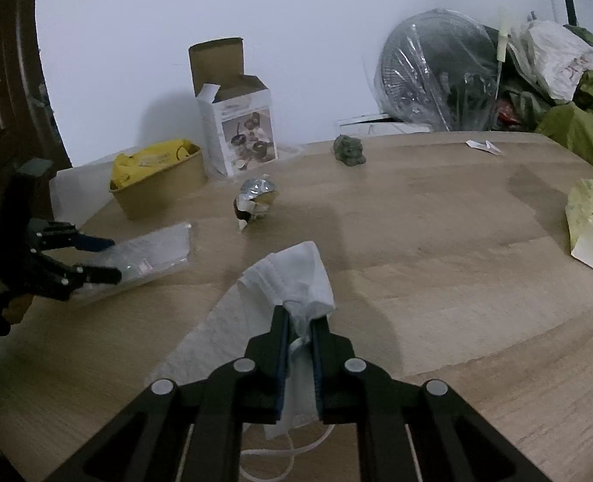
how far is the plastic-wrapped fan @ column 437, row 75 from the surface at column 94, row 269 in real life
Write numbers in words.

Eighty-five centimetres

What distance is there between the crumpled foil wrapper @ column 256, row 201 and the opened white carton @ column 242, row 127? Write numbers in words.

Seventeen centimetres

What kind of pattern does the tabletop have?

It has a streaky wood-grain pattern.

how much farther is the plastic-wrapped fan @ column 437, row 75 compared to the surface at column 94, row 269
Write numbers in words.

Thirty-five centimetres

What's the range from the camera to the surface at column 391, row 289? Write numbers in words.

Twenty centimetres

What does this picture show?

A black gripper holds a white cloth-like item with thin loops over a table scattered with packaging, while another black gripper reaches in from the left.

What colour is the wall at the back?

Pale bluish white

